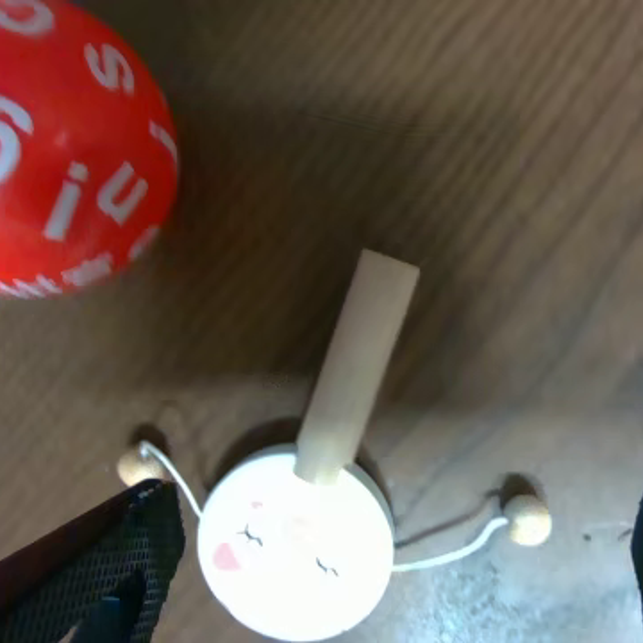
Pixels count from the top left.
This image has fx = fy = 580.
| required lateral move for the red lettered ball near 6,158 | Left. |
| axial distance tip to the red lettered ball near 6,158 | 29 mm. |
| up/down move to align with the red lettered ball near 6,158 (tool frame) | Up 55 mm. |
